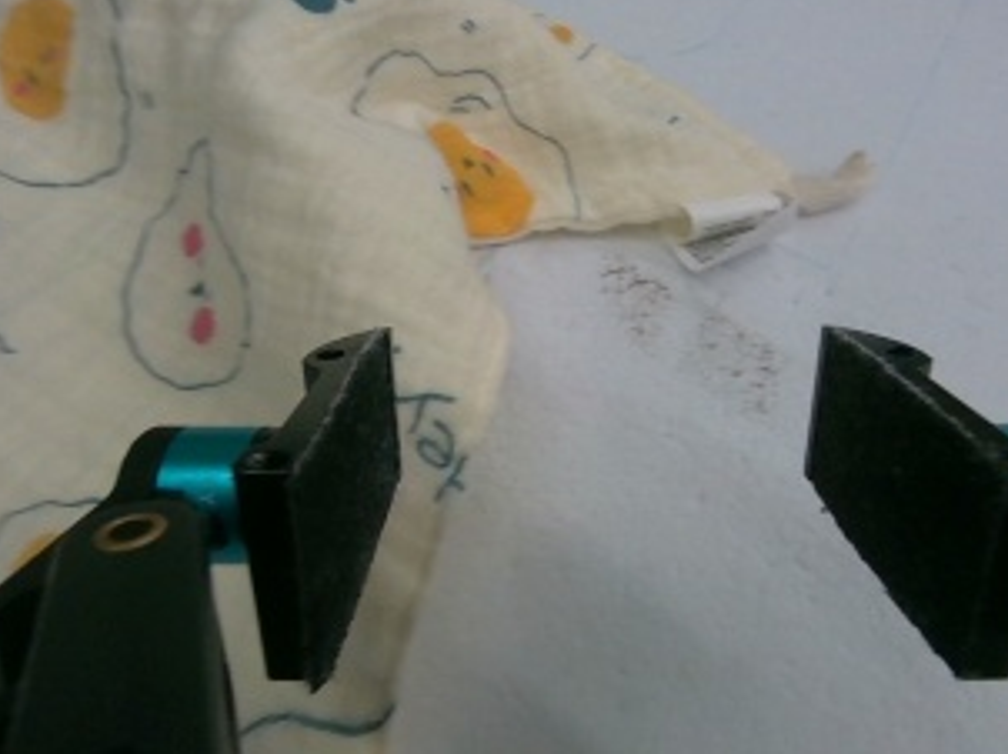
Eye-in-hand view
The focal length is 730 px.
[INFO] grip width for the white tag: 1.4cm.
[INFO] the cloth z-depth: 18.0cm.
